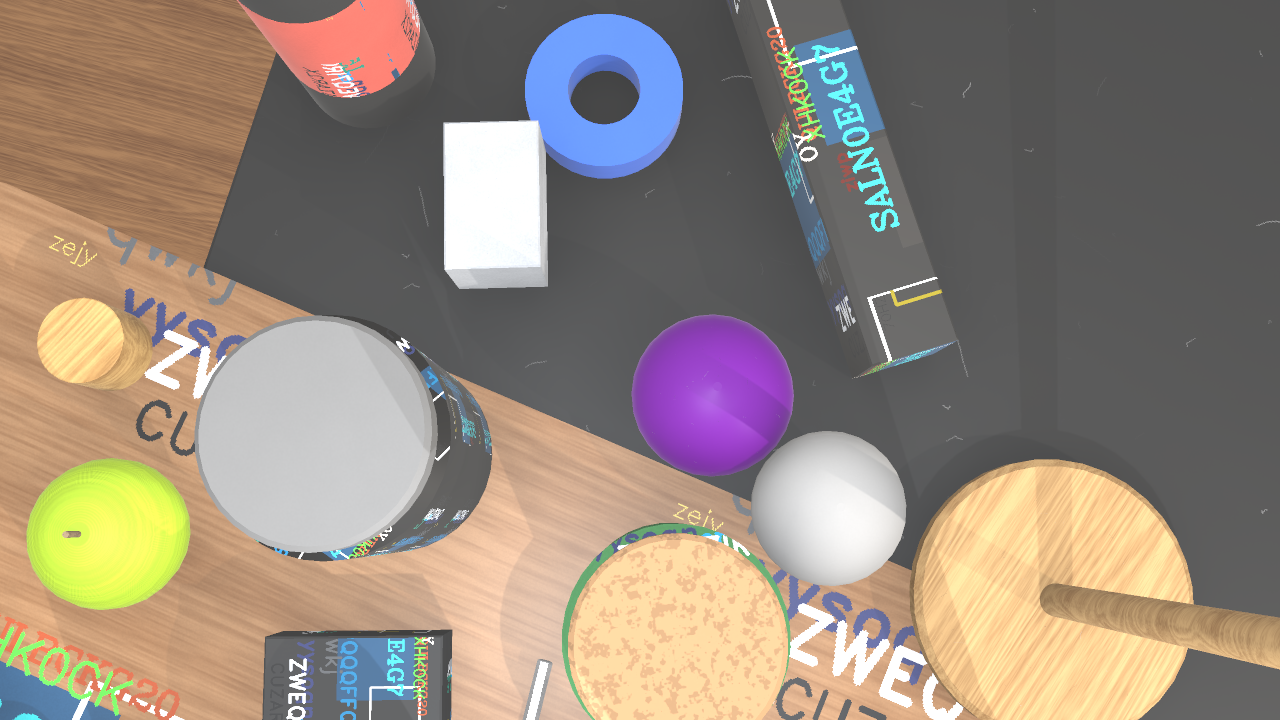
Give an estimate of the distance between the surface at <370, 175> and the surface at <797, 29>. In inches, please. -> roughly 7.9in
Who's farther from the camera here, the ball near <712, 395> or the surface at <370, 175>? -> The more distant is the surface at <370, 175>.
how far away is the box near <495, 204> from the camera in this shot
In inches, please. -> Looks like 19.3in.
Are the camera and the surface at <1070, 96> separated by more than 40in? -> Nope
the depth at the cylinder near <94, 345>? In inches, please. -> It's about 19.4in away.
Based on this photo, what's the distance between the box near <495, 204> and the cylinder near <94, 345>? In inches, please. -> approx 6.9in
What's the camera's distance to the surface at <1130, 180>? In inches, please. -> Around 21.2in.
